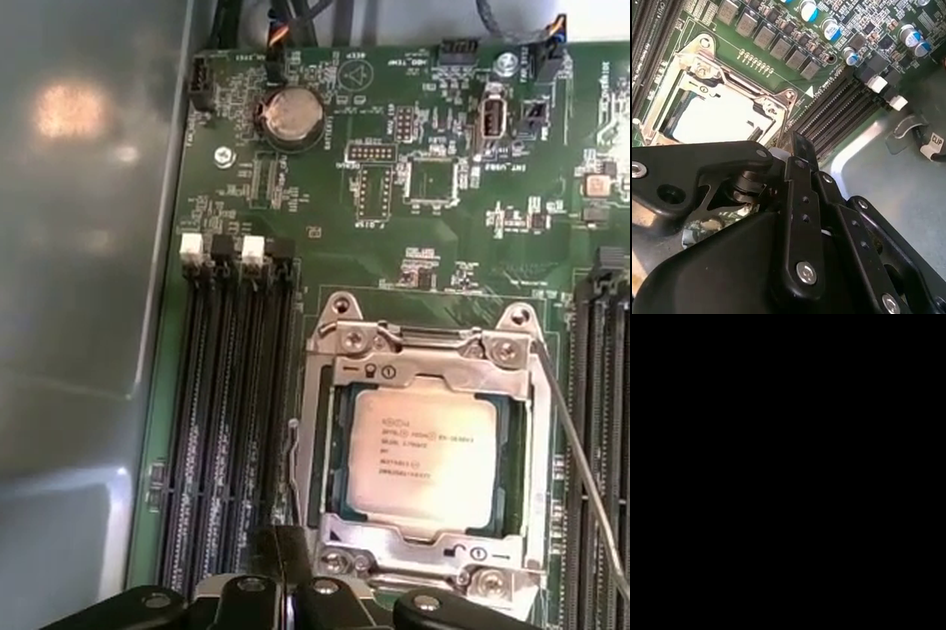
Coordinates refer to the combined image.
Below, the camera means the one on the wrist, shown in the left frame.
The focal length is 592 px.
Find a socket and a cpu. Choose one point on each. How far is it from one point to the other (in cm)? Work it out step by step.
Socket: pixel (349, 449), depth ≈ 18.3 cm
Cpu: pixel (419, 459), depth ≈ 17.8 cm
Difference across the image ≈ 2.0 cm
Depth difference = 18.3 − 17.8 = 0.5 cm
Total distance = √(difference across the image² + depth difference²) = √(2.0² + 0.5²) = 2.1 cm
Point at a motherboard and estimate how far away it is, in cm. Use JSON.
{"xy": [424, 166], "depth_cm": 19.8}
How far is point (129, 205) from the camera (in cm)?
18.1
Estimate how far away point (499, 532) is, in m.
0.17
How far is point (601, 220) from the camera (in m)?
0.18
